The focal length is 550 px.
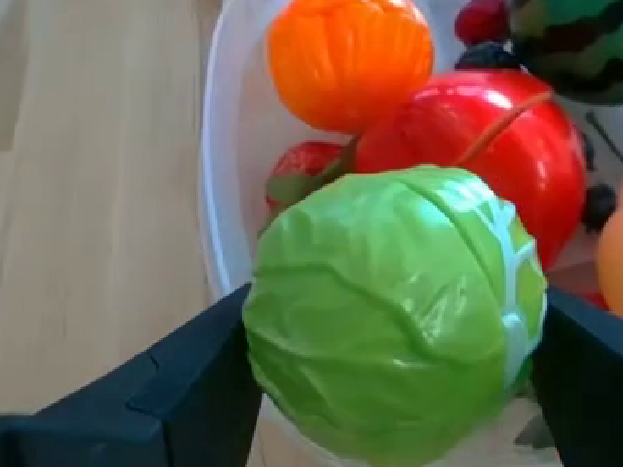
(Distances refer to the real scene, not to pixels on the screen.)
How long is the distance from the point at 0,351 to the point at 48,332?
0.02 metres

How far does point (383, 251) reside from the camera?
0.08m

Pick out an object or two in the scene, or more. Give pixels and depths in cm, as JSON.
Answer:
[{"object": "green cabbage ball", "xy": [388, 312], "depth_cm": 7.4}]

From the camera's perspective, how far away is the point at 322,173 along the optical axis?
0.494 feet

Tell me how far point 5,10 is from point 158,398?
11.06 inches

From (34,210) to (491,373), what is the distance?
19.6 centimetres

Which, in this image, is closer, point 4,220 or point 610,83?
point 610,83

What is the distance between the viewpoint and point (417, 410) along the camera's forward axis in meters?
0.07

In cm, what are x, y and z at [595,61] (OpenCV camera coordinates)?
(7.3, -4.4, 13.6)

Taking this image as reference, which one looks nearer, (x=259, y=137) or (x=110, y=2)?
(x=259, y=137)

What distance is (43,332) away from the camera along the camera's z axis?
0.20 metres

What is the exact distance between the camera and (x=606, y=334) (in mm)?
79

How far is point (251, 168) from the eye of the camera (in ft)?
0.66

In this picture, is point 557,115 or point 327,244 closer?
point 327,244

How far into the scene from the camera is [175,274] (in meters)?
0.19

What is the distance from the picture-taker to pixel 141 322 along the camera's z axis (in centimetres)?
18.8

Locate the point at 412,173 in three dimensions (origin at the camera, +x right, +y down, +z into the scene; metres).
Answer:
(0.016, -0.010, 0.087)

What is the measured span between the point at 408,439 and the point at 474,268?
0.03 m
